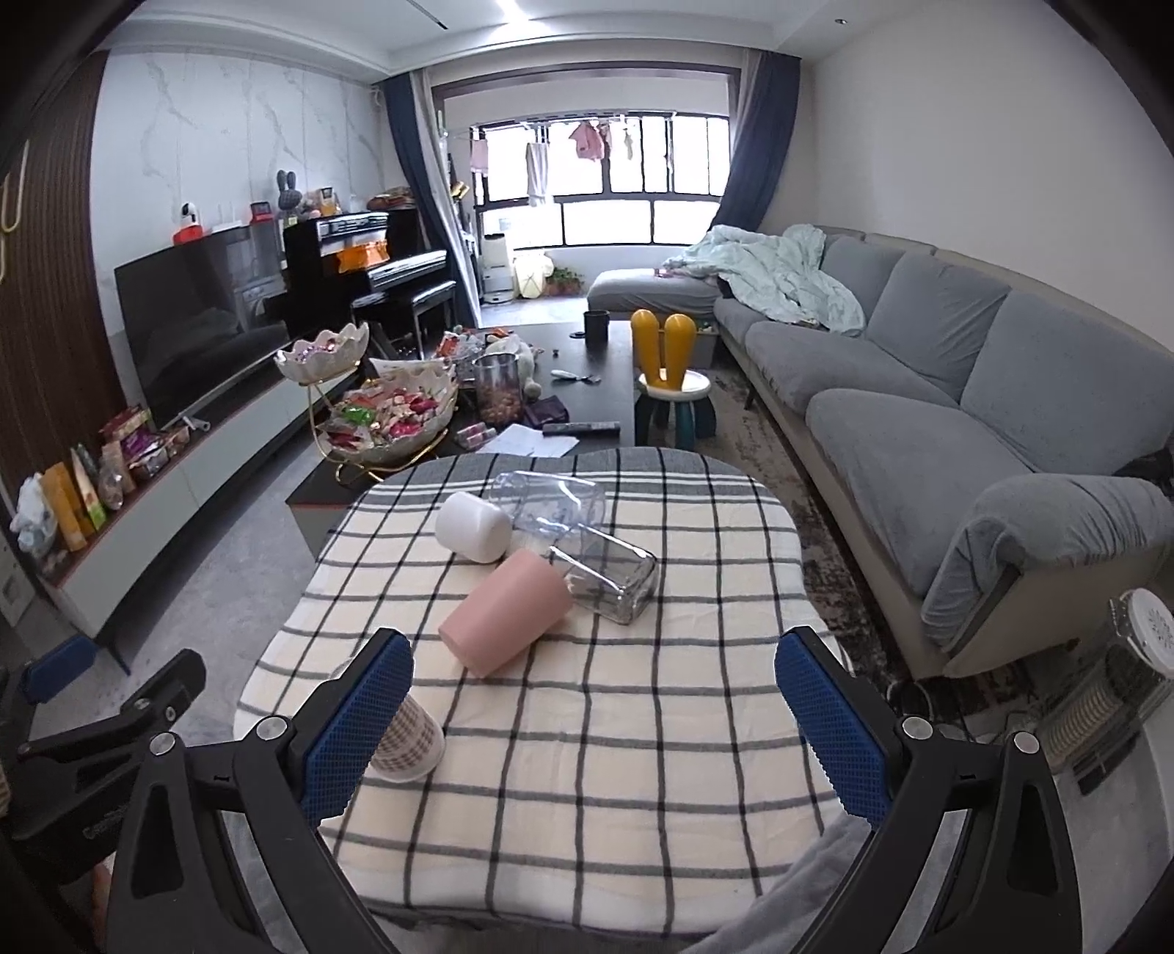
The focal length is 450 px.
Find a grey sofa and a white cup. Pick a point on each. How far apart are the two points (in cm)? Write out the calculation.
Grey sofa: at (954, 412), depth ≈ 99.3 cm
White cup: at (474, 527), depth ≈ 45.0 cm
Gap across the image ≈ 122.0 cm
Depth gap = 99.3 − 45.0 = 54.3 cm
Total distance = √(gap across the image² + depth gap²) = √(122.0² + 54.3²) = 133.5 cm
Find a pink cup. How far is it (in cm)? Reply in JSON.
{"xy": [507, 611], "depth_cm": 35.6}
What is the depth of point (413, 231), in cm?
285.2
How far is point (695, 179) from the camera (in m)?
3.723
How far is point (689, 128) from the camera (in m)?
3.323
